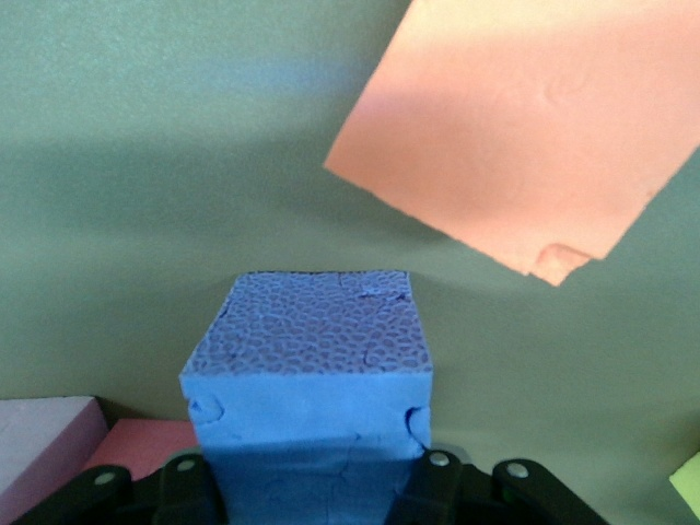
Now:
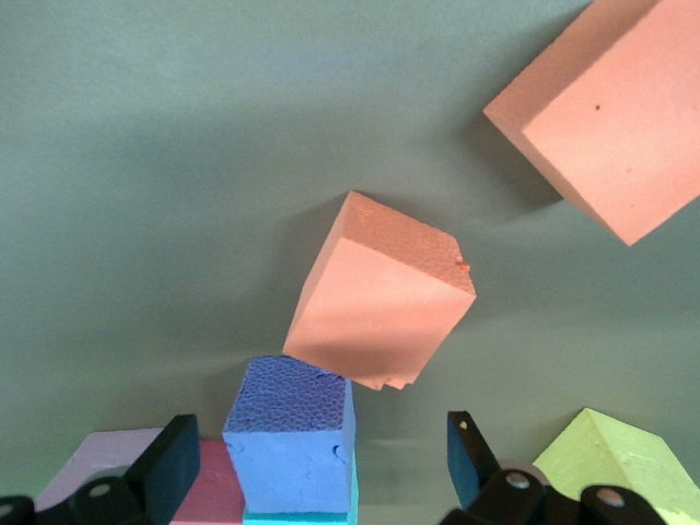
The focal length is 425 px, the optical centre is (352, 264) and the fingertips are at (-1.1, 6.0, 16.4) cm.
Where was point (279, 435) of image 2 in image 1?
[300, 381]
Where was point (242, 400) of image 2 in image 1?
[222, 327]
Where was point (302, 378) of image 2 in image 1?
[333, 299]
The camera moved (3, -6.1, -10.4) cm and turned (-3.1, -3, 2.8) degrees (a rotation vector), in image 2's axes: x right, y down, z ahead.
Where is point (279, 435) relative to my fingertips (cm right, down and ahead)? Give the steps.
In image 1: (300, 381)
Lens distortion: small
Corrected for the turn = (300, 381) rotated by (3.1, 3, -2.8) degrees = (328, 358)
Disparity in y = 358 - 435 = -77 px
Pixels from centre = 358 - 264 = 94 px
Depth = (focal length × move down - pixels from centre × move ahead) / disparity = (425 × (-6.1) - 94 × (-10.4)) / (-77) = (-2592.5 - (-977.6)) / (-77) = -1614.9 / (-77) = 21.0 cm
Right of the camera = (x - centre x) × depth / focal length = (279 - 352) × 21.0 / 425 = -3.6 cm
Down from the camera = (y - centre y) × depth / focal length = (435 - 264) × 21.0 / 425 = 8.4 cm
From the fingertips = (right, down, depth) - fingertips = (-3.6, 8.4, 21.0) - (-1.1, 6.0, 16.4) = (-2.5, 2.4, 4.6) cm
Between the fingers? no
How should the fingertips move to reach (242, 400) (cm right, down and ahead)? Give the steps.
In image 1: (222, 327)
Lens distortion: small
Corrected for the turn = (222, 327) rotated by (3.1, 3, -2.8) degrees = (249, 309)
Disparity in y = 309 - 400 = -91 px
Pixels from centre = 309 - 264 = 45 px
Depth = (focal length × move down - pixels from centre × move ahead) / disparity = (425 × (-6.1) - 45 × (-10.4)) / (-91) = (-2592.5 - (-468)) / (-91) = -2124.5 / (-91) = 23.3 cm
Right of the camera = (x - centre x) × depth / focal length = (242 - 352) × 23.3 / 425 = -6.0 cm
Down from the camera = (y - centre y) × depth / focal length = (400 - 264) × 23.3 / 425 = 7.5 cm
From the fingertips = (right, down, depth) - fingertips = (-6.0, 7.5, 23.3) - (-1.1, 6.0, 16.4) = (-4.9, 1.5, 6.9) cm
Between the fingers? no
